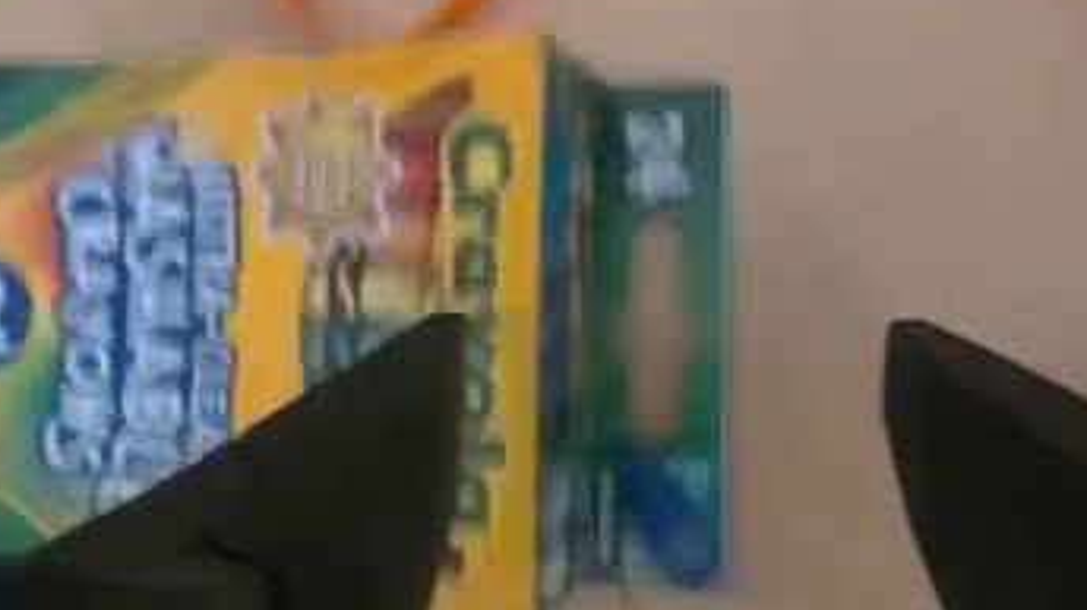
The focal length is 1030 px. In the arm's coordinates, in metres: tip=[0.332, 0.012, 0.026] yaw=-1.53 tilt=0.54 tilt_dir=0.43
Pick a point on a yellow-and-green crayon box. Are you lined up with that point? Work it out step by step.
Yellow-and-green crayon box: at (181, 222)
Spot straight below the gripper: (730, 348)
Offset right in the picture ≈ -0.067 m
Offset up in the picture ≈ 0.016 m
Picture right, in the arm's axes = (cos(yaw), sin(yaw)) = (cos(-1.53), sin(-1.53)) = (0.041, -0.999)
Picture up, in the arm's axes = (-sin(yaw), cos(yaw)) = (0.999, 0.041)
Move = offset right × picture right + offset up × picture up = -0.067 × (0.041, -0.999) + 0.016 × (0.999, 0.041) = (0.013, 0.068) m
Goal = tip + move = (0.332, 0.012) + (0.013, 0.068) = (0.345, 0.080) m
Distance to move = √(0.013² + 0.068²) = 0.069 m
Lined up (within 0.02 m)? 0.069 ≥ 0.02, so no
